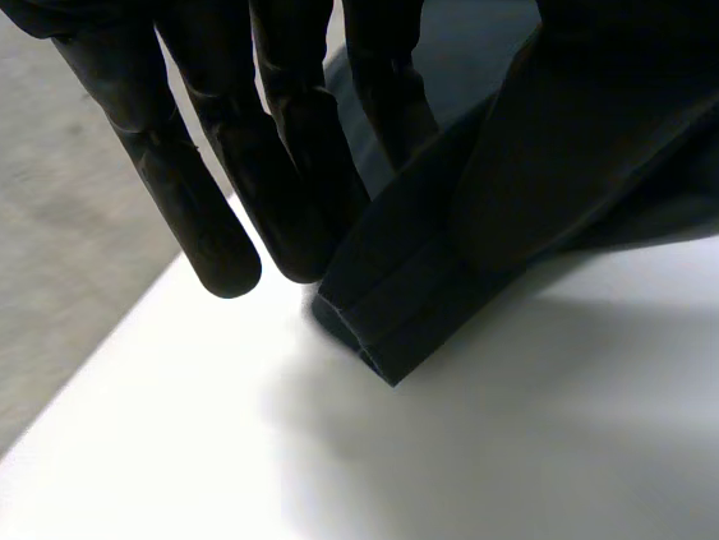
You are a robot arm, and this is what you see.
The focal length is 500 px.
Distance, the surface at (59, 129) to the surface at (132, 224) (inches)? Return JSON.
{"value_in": 4.2}

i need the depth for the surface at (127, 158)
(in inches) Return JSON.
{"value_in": 20.4}

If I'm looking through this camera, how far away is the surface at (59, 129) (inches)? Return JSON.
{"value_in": 19.0}

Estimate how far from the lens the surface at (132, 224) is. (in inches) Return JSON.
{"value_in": 20.3}

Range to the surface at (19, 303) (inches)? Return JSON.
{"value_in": 17.6}

